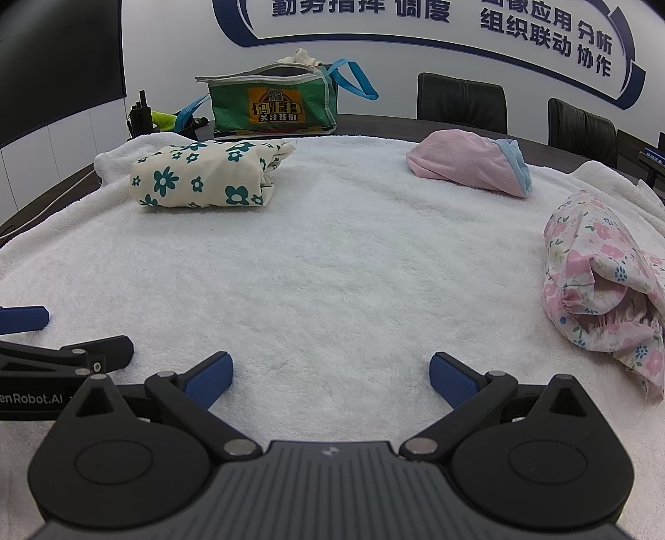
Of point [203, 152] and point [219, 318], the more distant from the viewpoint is point [203, 152].
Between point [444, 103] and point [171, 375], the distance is 163.9 cm.
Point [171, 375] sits 9.1 cm from the camera.
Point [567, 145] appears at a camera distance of 108.6 cm.
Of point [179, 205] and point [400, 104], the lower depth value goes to point [179, 205].
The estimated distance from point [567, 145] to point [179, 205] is 164.3 cm.
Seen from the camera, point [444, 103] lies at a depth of 129.6 cm.
